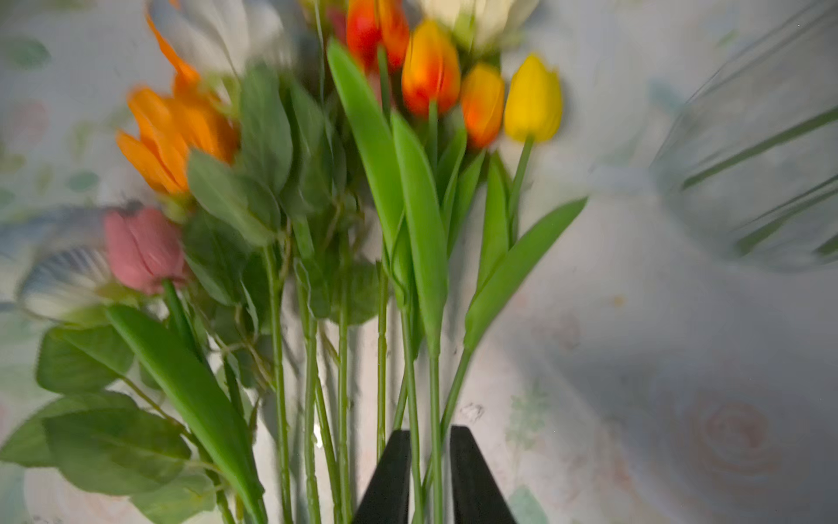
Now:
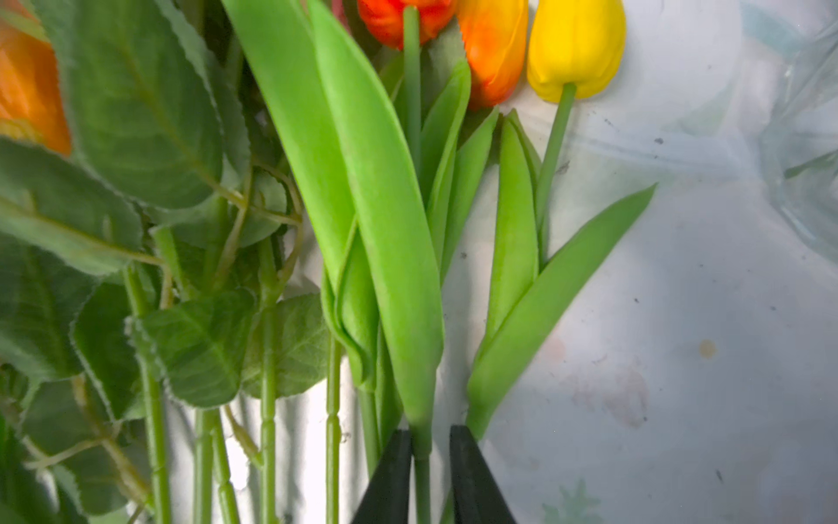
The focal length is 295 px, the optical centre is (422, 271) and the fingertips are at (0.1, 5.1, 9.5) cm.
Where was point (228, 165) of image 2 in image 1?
[334, 185]
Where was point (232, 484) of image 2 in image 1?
[320, 378]
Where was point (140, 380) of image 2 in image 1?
[269, 311]
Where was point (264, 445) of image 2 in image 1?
[340, 352]
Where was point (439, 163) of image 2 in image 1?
[448, 184]
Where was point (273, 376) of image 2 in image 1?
[346, 311]
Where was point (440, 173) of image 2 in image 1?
[448, 190]
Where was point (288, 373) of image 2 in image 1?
[354, 310]
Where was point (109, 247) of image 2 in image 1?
[267, 229]
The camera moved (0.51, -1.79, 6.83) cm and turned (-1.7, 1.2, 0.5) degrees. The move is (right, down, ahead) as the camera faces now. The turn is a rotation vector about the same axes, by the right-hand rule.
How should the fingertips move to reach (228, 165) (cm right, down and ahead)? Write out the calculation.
Match in image 1: (334, 185)
Lens distortion: small
Without the rotation = (334, 185) rotated by (1.7, -1.2, -0.5) degrees = (326, 176)
Parallax in x = 326 - 228 = 98 px
Pixels from centre = 326 - 422 = -96 px
Depth = (focal length * move right - pixels from centre * move ahead) / parallax = (295 * 0.51 - (-96) * 6.83) / 98 = (150.45 - (-655.68)) / 98 = 806.13 / 98 = 8.2 cm
Right of the camera: about -5.4 cm
Down from the camera: about -2.8 cm
From the fingertips = (right, down, depth) - fingertips = (-5.4, -2.8, 8.2) - (0.1, 5.1, 9.5) = (-5.5, -7.9, -1.3) cm
Between the fingers? no
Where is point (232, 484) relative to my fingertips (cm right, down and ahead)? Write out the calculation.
Match in image 1: (320, 378)
Lens distortion: small
Without the rotation = (320, 378) rotated by (1.7, -1.2, -0.5) degrees = (315, 370)
Parallax in y = 370 - 484 = -114 px
Pixels from centre = 370 - 271 = 99 px
Depth = (focal length * move down - pixels from centre * move ahead) / parallax = (295 * (-1.79) - 99 * 6.83) / (-114) = (-528.05 - 676.17) / (-114) = -1204.22 / (-114) = 10.6 cm
Right of the camera: about -6.9 cm
Down from the camera: about 7.2 cm
From the fingertips = (right, down, depth) - fingertips = (-6.9, 7.2, 10.6) - (0.1, 5.1, 9.5) = (-7.0, 2.1, 1.1) cm
Between the fingers? no
